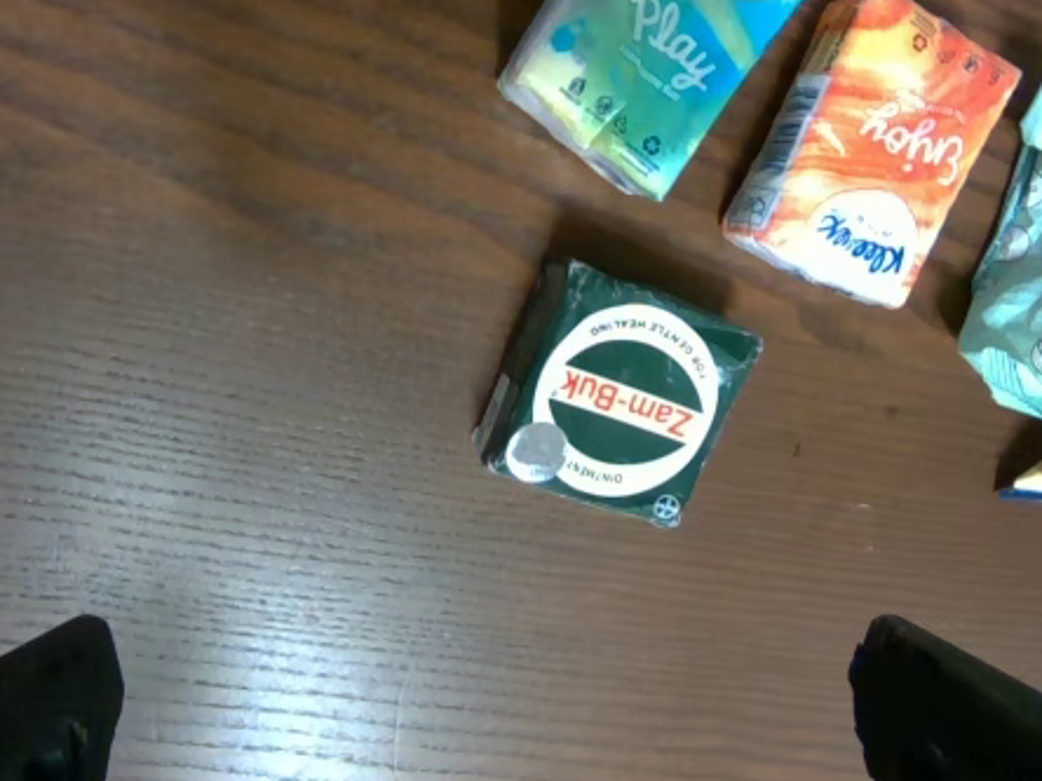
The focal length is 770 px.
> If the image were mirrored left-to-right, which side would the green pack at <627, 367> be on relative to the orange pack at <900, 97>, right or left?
right
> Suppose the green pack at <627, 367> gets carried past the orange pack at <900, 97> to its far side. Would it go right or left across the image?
right
